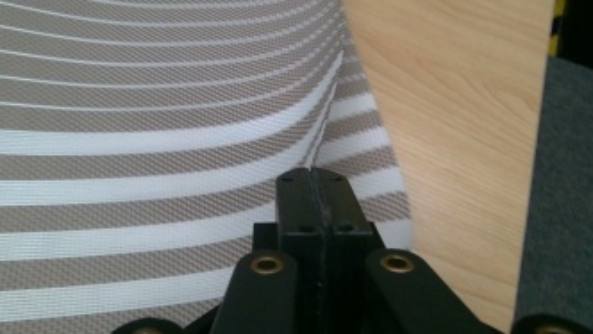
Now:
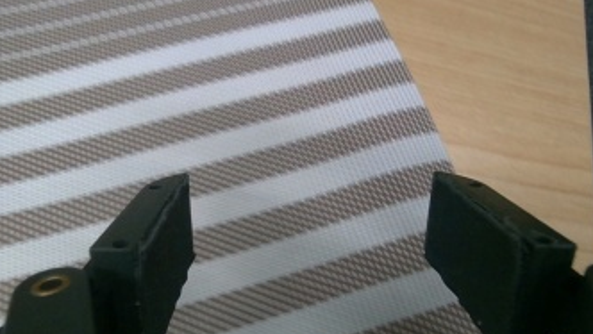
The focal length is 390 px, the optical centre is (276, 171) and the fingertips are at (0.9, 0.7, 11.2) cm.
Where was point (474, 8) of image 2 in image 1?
[449, 126]
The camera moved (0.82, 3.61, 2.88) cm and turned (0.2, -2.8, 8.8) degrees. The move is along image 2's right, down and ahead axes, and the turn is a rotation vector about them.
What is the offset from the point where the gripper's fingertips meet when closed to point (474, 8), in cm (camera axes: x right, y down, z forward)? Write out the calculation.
In image 1: (449, 126)
Lens distortion: small
Without the rotation = (449, 126) rotated by (-0.2, 2.8, -8.8) degrees = (463, 98)
Parallax in y = 98 − 8 = 90 px
Pixels from centre = 98 − 171 = -73 px
Depth = (focal length × move down − pixels from centre × move ahead) / parallax = (390 × 3.61 − (-73) × 2.88) / 90 = (1407.9 − (-210.24)) / 90 = 1618.14 / 90 = 18.0 cm
Right of the camera = (x − centre x) × depth / focal length = (474 − 276) × 18.0 / 390 = 9.1 cm
Down from the camera = (y − centre y) × depth / focal length = (8 − 171) × 18.0 / 390 = -7.5 cm
Offset = (right, down, depth) − fingertips = (9.1, -7.5, 18.0) − (0.9, 0.7, 11.2) = (8.2, -8.2, 6.8) cm
Between the fingers? no
